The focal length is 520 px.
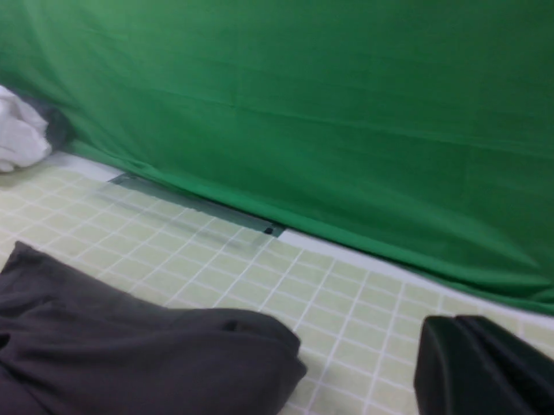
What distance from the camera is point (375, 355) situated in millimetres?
572

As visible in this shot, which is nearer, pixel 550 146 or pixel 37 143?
pixel 550 146

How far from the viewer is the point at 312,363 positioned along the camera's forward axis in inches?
21.54

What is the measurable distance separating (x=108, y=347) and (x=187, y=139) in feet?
1.48

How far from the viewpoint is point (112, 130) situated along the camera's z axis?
892mm

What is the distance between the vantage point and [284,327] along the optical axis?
518 millimetres

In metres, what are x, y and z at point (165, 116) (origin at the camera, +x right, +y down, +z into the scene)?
(-0.179, -0.147, 0.839)

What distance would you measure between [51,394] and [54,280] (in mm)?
200

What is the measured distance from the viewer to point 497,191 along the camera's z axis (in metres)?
0.69

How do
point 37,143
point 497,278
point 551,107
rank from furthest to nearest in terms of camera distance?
1. point 37,143
2. point 497,278
3. point 551,107

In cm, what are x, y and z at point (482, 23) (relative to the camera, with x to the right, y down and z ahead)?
(23.8, -21.4, 62.0)

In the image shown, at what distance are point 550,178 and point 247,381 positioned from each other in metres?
0.46

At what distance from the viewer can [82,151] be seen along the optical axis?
0.93 metres

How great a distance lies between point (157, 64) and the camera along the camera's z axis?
0.81 metres

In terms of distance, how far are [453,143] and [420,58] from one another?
0.12 meters

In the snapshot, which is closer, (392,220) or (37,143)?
(392,220)

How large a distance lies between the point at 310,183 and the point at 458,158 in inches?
8.24

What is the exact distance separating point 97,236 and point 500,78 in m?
0.55

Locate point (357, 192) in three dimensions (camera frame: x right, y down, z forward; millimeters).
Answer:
(116, -22, 757)

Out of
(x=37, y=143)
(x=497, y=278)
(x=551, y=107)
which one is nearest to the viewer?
(x=551, y=107)

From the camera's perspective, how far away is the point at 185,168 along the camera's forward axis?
858 millimetres

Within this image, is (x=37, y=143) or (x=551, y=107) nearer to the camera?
(x=551, y=107)

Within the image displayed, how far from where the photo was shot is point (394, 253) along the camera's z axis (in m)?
0.75
